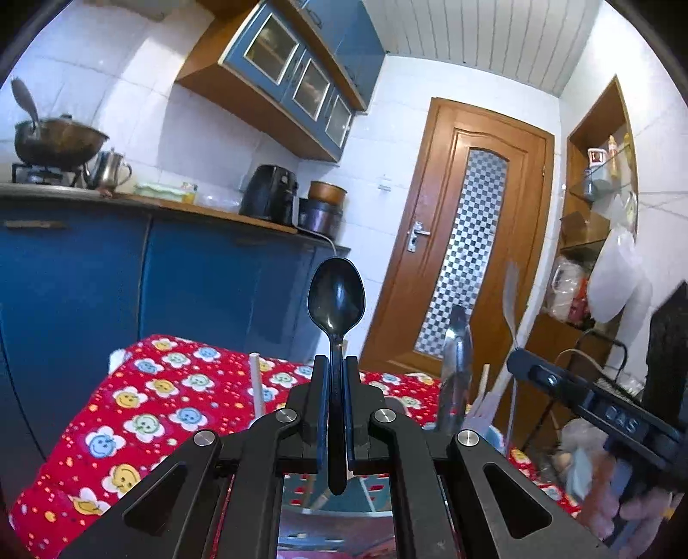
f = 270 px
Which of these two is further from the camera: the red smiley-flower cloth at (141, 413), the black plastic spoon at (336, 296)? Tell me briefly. The red smiley-flower cloth is deeper.
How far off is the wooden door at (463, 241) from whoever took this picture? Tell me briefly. The camera is 137.0 cm from the wooden door at (463, 241).
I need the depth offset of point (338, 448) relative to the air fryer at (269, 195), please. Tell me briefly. My estimate is -102.6 cm.
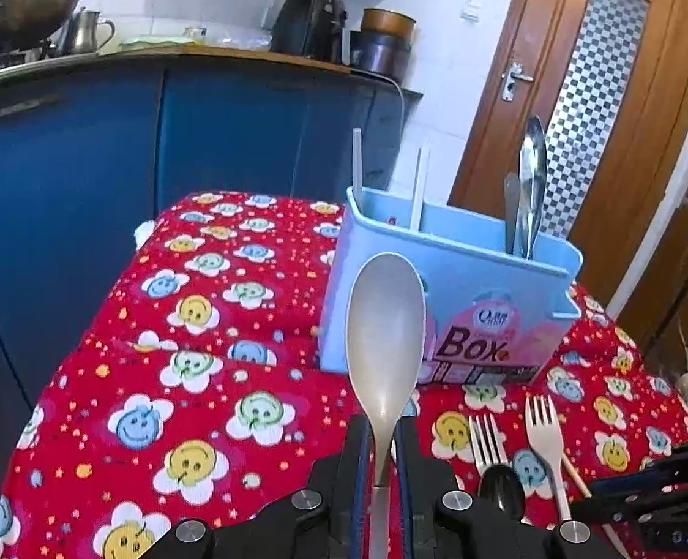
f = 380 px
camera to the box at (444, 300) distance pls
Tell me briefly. Around 22.1 cm.
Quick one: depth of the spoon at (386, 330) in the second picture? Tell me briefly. Roughly 12.4 cm.
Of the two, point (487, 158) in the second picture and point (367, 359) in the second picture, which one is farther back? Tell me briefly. That's point (487, 158) in the second picture.
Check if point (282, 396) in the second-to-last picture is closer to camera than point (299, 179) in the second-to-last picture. yes
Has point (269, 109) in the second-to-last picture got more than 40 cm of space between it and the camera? yes
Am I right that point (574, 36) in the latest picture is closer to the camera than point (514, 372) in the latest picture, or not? no
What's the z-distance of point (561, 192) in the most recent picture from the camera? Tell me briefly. Its depth is about 138.0 cm.
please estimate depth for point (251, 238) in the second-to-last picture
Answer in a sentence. The camera is 82.1 cm from point (251, 238) in the second-to-last picture.
